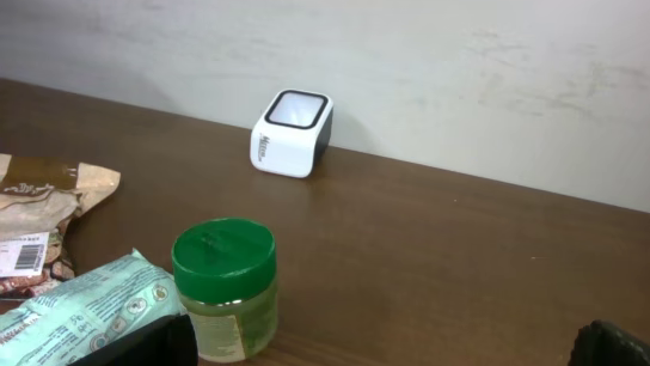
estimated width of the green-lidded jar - 2.4 in.
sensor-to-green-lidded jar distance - 10.1 in.
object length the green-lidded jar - 3.9 in.
